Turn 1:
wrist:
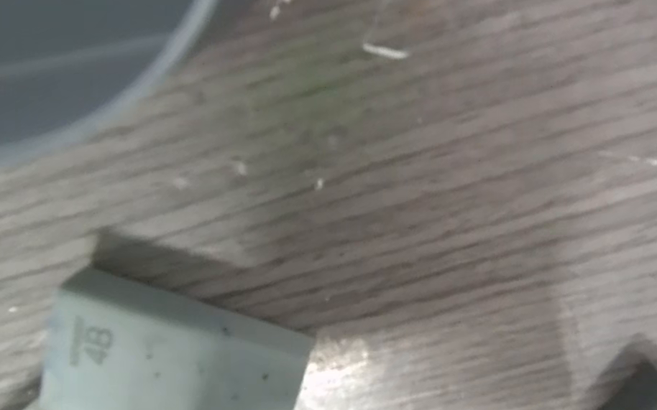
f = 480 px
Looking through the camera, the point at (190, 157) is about 90 mm away.
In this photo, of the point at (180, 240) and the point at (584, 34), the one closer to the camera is the point at (584, 34).
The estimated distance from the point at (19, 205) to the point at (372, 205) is 63 mm.
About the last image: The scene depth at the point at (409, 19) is 78 mm.
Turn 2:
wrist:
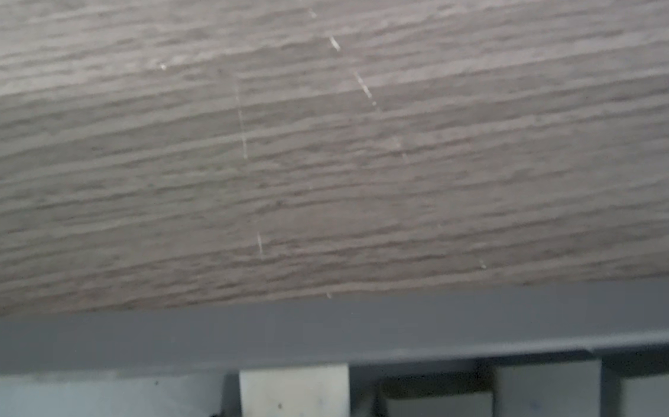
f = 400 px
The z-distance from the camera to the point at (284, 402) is 81 mm.
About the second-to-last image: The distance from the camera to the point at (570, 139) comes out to 79 mm.
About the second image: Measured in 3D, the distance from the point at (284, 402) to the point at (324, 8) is 80 mm.
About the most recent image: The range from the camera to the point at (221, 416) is 96 mm.
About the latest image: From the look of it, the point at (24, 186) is 88 mm from the camera.
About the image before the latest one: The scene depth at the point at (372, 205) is 88 mm.
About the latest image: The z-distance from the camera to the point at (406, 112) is 94 mm.
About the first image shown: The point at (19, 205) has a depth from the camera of 97 mm.
